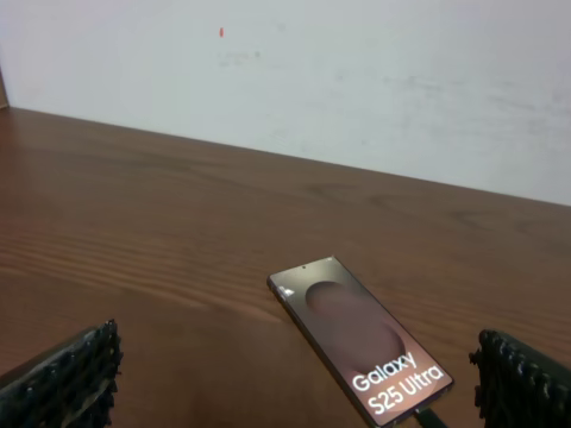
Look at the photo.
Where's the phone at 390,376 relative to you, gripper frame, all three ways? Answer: Right: 0.062 meters, down: 0.159 meters, forward: 0.131 meters.
